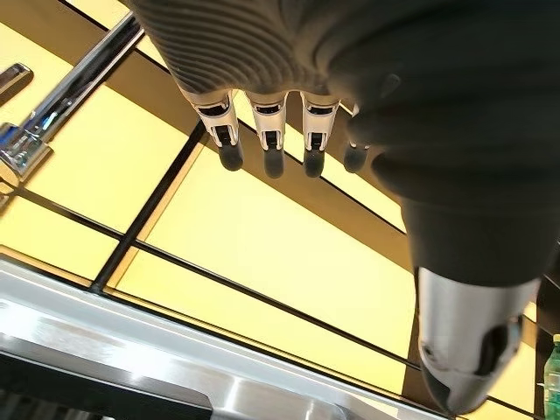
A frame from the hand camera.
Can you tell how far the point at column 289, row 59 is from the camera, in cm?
roughly 6.6 cm

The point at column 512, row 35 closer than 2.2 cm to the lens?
no

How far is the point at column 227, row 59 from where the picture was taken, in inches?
roughly 2.8 in

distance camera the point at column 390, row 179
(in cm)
roughly 6.2 cm

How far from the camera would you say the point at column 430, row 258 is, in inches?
roughly 2.5 in

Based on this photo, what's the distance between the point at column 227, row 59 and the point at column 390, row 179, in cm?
roughly 5.1 cm

